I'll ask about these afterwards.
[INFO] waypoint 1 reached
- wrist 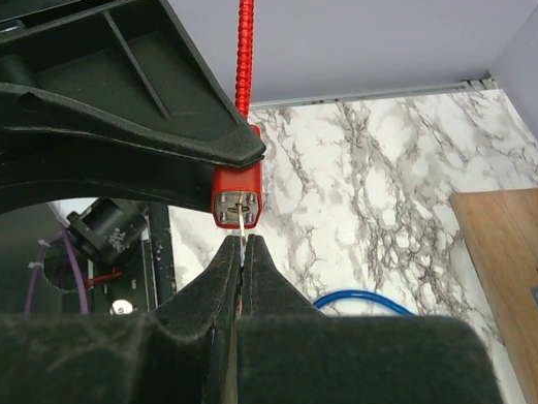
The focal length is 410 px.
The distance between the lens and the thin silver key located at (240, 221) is 15.9 cm.
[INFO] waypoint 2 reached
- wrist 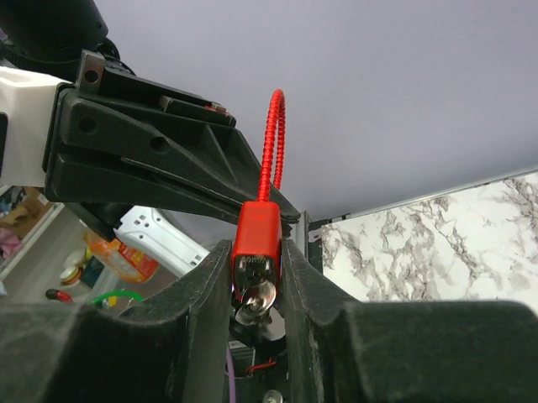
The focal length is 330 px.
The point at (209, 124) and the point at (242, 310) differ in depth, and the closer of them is the point at (242, 310).
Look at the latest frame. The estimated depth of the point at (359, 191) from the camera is 67.7 cm.
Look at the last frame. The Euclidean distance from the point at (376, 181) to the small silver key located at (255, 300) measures 58.2 cm.
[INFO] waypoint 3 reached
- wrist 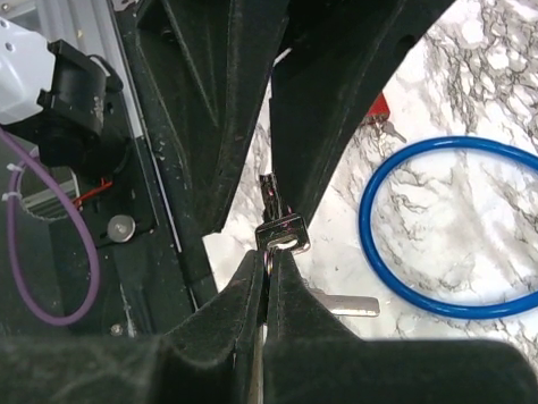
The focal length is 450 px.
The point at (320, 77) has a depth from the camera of 16.0 cm.
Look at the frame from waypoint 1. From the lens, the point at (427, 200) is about 69.7 cm away.
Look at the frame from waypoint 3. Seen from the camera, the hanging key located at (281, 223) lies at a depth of 15.7 cm.
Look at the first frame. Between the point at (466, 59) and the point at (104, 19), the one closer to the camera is the point at (104, 19).
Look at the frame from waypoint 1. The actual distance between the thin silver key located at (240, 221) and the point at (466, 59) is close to 85.6 cm.
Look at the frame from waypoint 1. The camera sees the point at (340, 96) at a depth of 80.8 cm.
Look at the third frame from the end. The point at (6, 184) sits 17.4 cm from the camera.
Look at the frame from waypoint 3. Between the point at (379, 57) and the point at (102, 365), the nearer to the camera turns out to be the point at (102, 365).
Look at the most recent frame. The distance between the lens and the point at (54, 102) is 35.4 cm.
